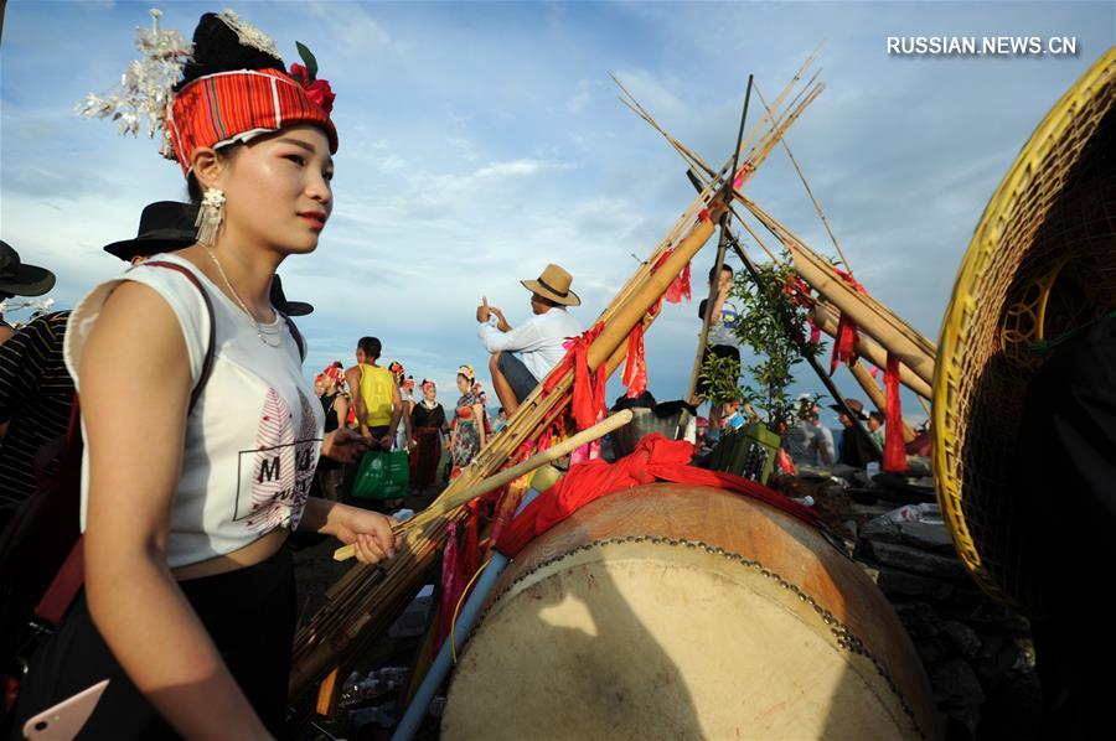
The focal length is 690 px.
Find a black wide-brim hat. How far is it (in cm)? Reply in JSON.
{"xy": [159, 231], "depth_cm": 188.8}
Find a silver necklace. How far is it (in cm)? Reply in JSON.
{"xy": [242, 302], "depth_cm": 99.3}
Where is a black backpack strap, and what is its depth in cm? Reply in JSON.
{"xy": [72, 471], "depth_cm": 91.6}
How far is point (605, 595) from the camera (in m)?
1.20
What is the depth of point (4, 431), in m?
1.54
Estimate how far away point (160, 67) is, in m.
1.09
